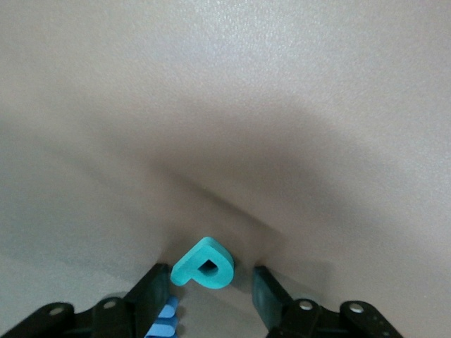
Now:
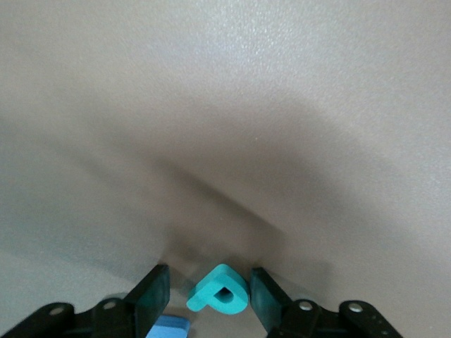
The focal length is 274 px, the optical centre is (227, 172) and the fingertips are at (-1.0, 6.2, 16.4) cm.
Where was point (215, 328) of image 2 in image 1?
[203, 306]
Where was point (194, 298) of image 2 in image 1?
[177, 272]
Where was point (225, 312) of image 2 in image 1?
[210, 286]
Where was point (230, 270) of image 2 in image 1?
[214, 242]
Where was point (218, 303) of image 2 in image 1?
[202, 276]
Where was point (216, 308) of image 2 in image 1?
[201, 282]
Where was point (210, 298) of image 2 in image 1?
[194, 271]
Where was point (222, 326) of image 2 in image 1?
[210, 303]
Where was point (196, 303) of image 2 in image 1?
[181, 277]
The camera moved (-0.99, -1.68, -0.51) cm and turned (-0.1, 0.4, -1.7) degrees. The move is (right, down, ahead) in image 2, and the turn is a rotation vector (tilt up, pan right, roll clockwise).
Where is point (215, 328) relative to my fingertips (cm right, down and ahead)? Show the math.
Same point in image 1: (203, 306)
Lens distortion: small
With the camera's turn undone = (203, 306) rotated by (0.1, -0.4, 1.7) degrees = (197, 305)
Disparity in y = 305 − 328 = -23 px
Pixels from centre = 305 − 172 = 133 px
Depth = (focal length × move down − pixels from centre × move ahead) ÷ disparity = (274 × (-1.68) − 133 × (-0.51)) ÷ (-23) = (-460.32 − (-67.83)) ÷ (-23) = -392.49 ÷ (-23) = 17.1 cm
Right of the camera = (x − centre x) × depth ÷ focal length = (215 − 227) × 17.1 ÷ 274 = -0.7 cm
Down from the camera = (y − centre y) × depth ÷ focal length = (328 − 172) × 17.1 ÷ 274 = 9.7 cm
From the fingertips = (right, down, depth) − fingertips = (-0.7, 9.7, 17.1) − (-1.0, 6.2, 16.4) = (0.3, 3.5, 0.7) cm
Would the fingertips close on that exact spot? no
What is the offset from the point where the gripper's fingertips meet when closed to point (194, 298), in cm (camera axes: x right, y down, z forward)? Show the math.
Same point in image 1: (177, 272)
Lens distortion: small
With the camera's turn undone = (177, 272) rotated by (0.1, -0.4, 1.7) degrees = (172, 270)
Disparity in y = 270 − 298 = -28 px
Pixels from centre = 270 − 172 = 98 px
Depth = (focal length × move down − pixels from centre × move ahead) ÷ disparity = (274 × (-1.68) − 98 × (-0.51)) ÷ (-28) = (-460.32 − (-49.98)) ÷ (-28) = -410.34 ÷ (-28) = 14.7 cm
Right of the camera = (x − centre x) × depth ÷ focal length = (194 − 227) × 14.7 ÷ 274 = -1.8 cm
Down from the camera = (y − centre y) × depth ÷ focal length = (298 − 172) × 14.7 ÷ 274 = 6.8 cm
From the fingertips = (right, down, depth) − fingertips = (-1.8, 6.8, 14.7) − (-1.0, 6.2, 16.4) = (-0.8, 0.6, -1.7) cm
Would the fingertips close on that exact spot? yes
